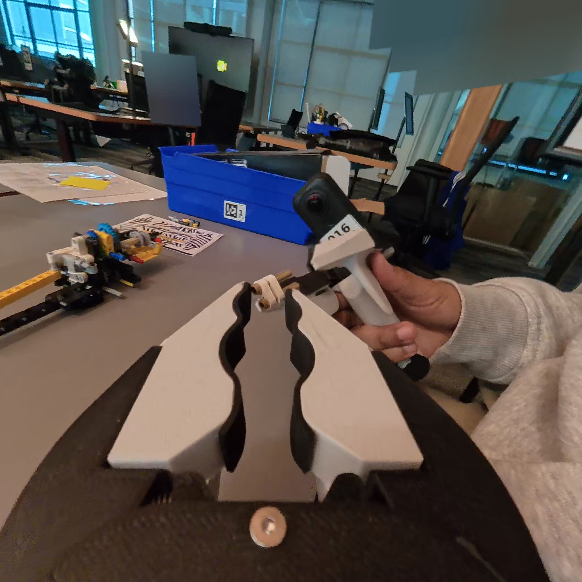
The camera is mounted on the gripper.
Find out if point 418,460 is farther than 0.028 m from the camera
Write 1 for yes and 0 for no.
1
